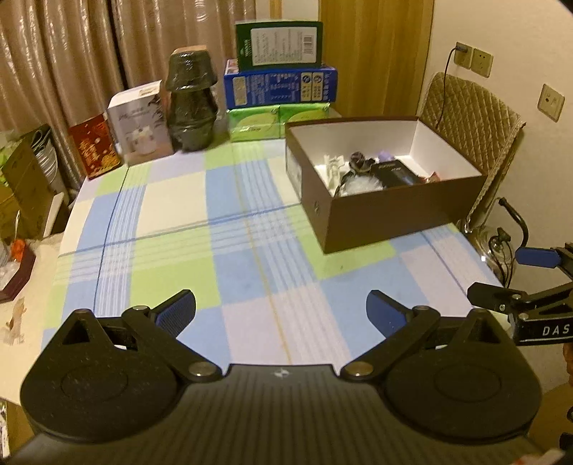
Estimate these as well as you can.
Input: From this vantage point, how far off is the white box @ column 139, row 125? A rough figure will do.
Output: Approximately 53 cm.
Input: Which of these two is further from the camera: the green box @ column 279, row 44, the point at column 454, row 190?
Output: The green box @ column 279, row 44, it's more distant.
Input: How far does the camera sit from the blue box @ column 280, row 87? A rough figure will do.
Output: It's 56 cm away.
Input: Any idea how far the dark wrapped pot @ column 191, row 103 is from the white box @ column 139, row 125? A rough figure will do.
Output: approx 13 cm
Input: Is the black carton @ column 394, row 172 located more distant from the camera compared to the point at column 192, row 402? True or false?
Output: True.
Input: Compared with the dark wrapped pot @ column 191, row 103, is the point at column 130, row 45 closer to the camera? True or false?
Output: False.
